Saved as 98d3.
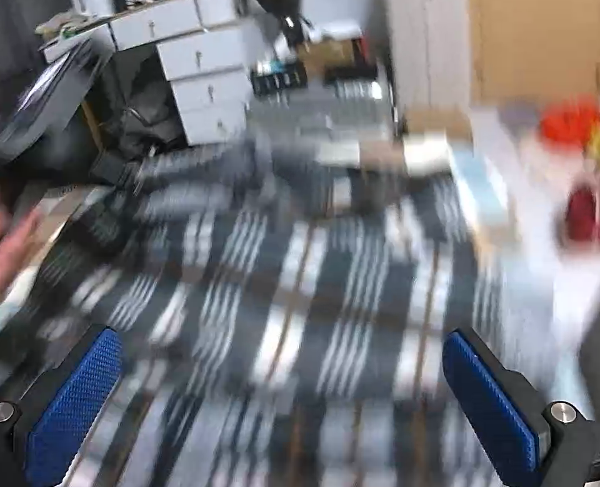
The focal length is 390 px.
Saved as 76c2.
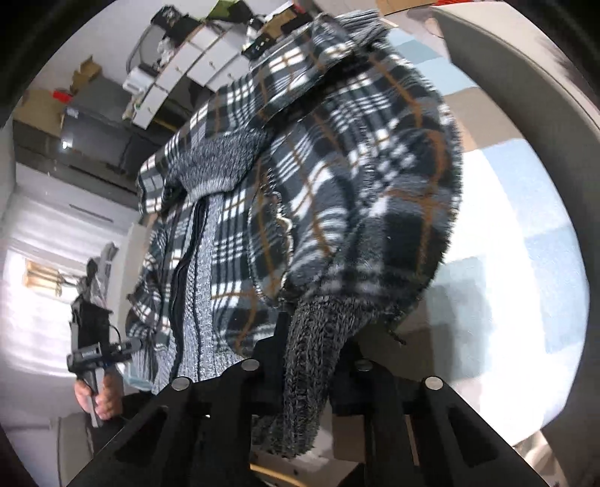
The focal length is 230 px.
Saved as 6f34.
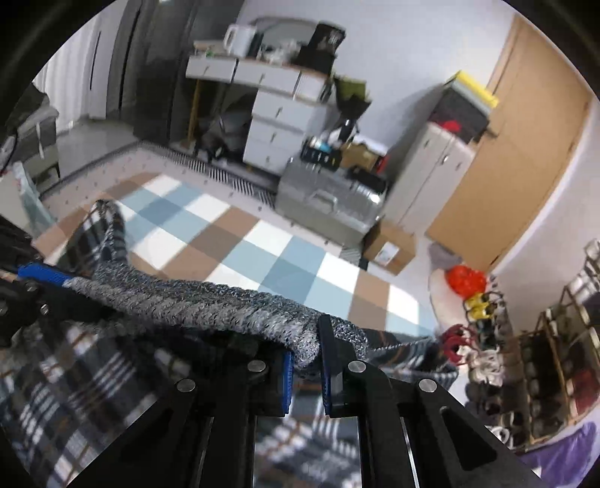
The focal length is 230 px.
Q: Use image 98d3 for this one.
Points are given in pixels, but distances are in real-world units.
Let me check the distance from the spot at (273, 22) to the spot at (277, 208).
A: About 148.7 centimetres
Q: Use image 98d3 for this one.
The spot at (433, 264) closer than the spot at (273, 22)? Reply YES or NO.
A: YES
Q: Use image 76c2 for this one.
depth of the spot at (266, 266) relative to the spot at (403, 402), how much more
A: About 11.4 centimetres
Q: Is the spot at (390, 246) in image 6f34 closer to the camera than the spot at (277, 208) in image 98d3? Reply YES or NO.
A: NO
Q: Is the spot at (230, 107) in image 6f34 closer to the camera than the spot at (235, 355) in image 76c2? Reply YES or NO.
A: NO
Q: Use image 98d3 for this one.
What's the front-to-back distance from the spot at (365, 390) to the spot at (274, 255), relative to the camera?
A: About 9.3 centimetres
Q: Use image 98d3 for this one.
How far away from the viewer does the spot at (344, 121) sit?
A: About 110.3 centimetres
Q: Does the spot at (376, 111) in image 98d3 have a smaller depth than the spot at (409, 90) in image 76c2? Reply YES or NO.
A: NO
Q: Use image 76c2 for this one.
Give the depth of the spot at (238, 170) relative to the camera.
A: About 23.5 centimetres
